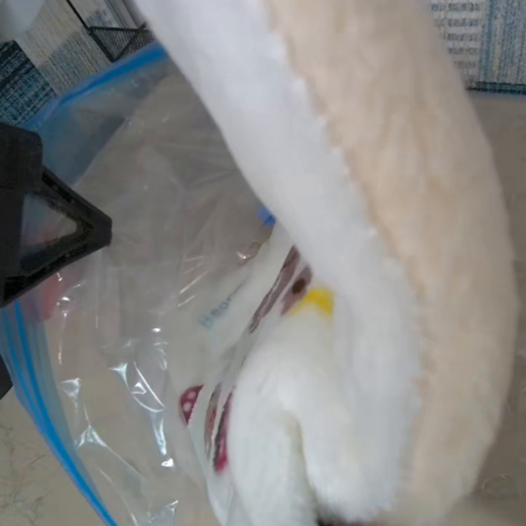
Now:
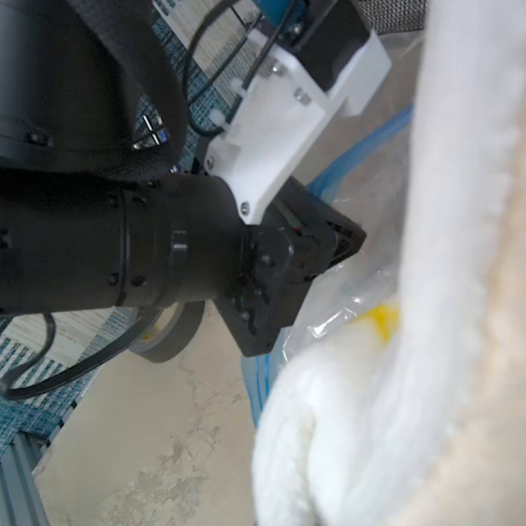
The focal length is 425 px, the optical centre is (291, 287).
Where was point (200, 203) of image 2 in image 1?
moved
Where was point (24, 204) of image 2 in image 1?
moved
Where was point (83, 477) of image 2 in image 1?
out of view
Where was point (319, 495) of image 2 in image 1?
moved
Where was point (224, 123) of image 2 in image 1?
moved
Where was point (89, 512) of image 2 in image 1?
out of view
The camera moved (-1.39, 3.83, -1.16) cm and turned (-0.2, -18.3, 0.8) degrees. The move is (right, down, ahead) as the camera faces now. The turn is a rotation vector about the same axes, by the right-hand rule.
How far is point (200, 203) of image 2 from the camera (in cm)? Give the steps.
Same point in image 1: it moved, so can't triangulate
Estimated depth ~ 18.8 cm
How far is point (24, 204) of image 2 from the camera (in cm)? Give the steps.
Same point in image 1: it moved, so can't triangulate
Estimated depth ~ 14.2 cm
